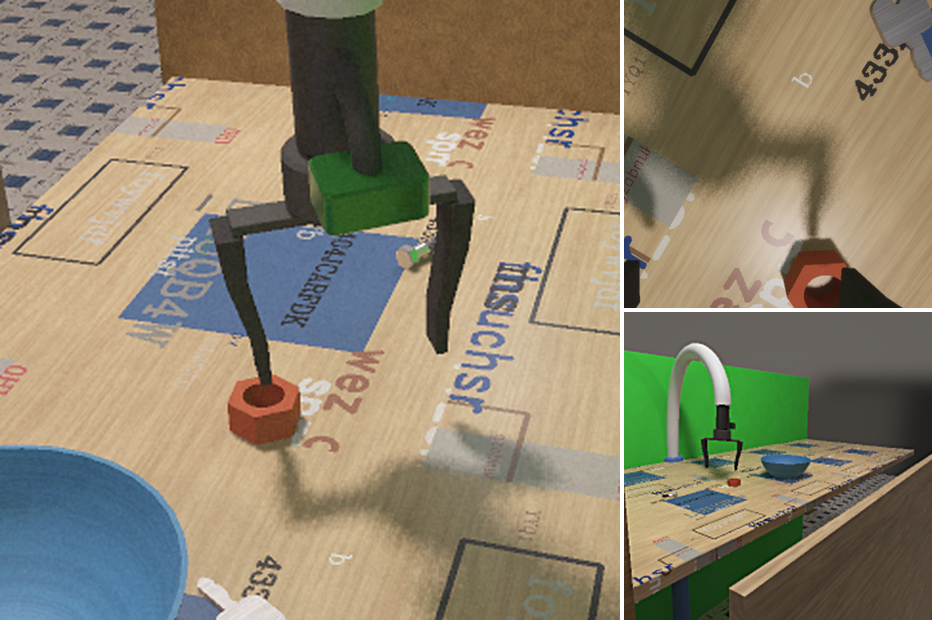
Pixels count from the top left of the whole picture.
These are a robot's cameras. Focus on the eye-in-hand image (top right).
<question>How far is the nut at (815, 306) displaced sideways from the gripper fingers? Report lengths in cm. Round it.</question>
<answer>5 centimetres to the right</answer>
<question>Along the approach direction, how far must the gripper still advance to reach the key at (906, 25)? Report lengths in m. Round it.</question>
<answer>0.04 metres</answer>
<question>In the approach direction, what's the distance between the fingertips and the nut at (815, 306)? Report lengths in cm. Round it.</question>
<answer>4 centimetres</answer>
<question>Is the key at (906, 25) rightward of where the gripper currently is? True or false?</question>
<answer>true</answer>
